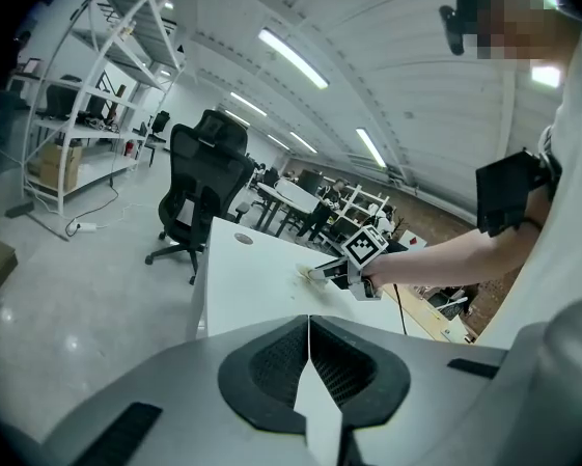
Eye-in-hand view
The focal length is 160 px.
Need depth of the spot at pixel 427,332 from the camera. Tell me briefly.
Somewhere near 1.6ft.

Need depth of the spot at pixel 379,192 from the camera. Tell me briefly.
Somewhere near 13.5ft.

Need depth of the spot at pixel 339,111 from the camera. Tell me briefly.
Somewhere near 9.3ft.

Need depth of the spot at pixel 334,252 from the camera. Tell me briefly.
Somewhere near 12.4ft.

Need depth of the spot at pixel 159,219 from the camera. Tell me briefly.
Somewhere near 4.8ft.

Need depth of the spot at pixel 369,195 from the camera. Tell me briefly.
Somewhere near 12.6ft.

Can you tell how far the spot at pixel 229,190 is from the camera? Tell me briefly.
Maybe 2.8ft.

